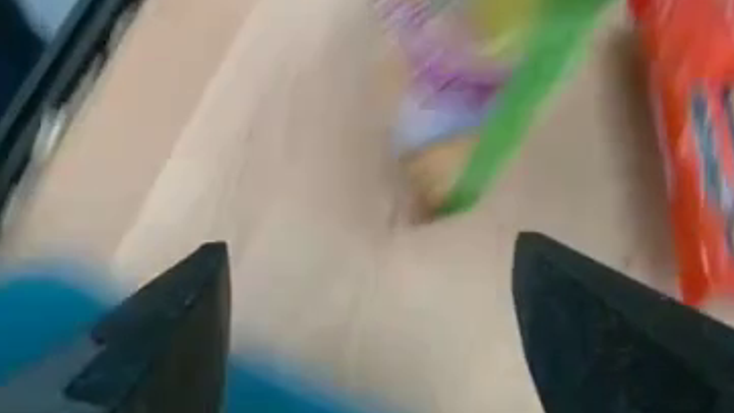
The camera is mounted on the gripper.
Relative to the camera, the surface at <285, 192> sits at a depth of 10.6 inches.
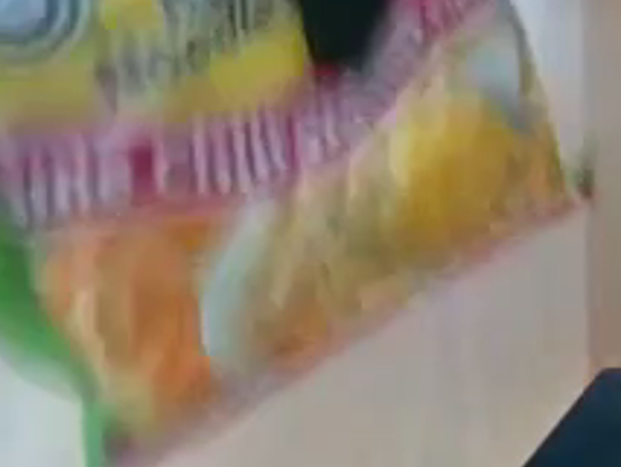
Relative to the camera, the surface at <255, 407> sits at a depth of 11.5 inches.
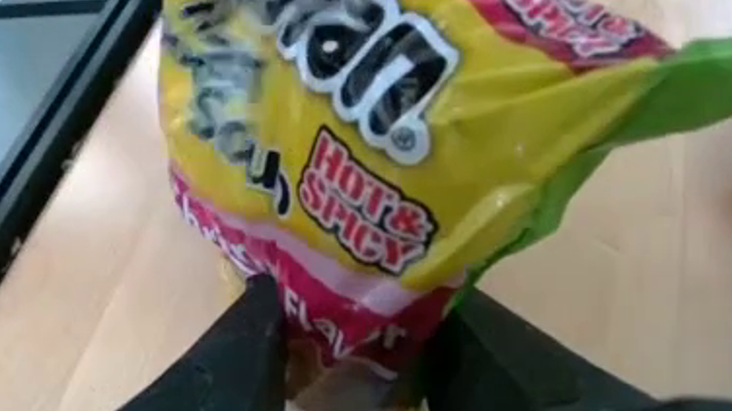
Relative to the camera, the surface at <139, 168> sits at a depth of 8.0 inches.
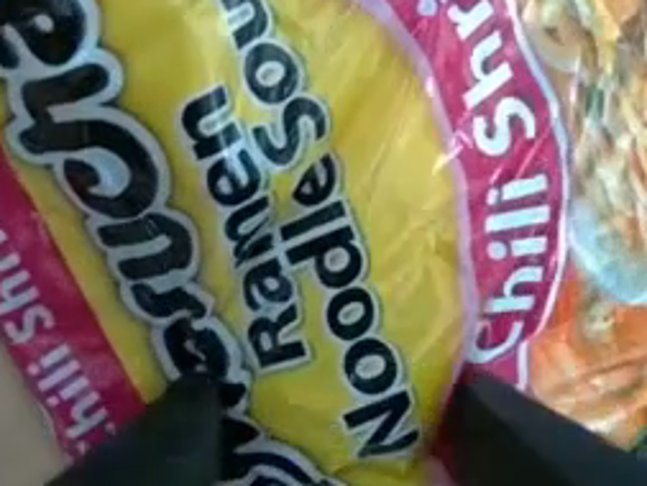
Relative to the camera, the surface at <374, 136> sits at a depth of 3.6 inches.
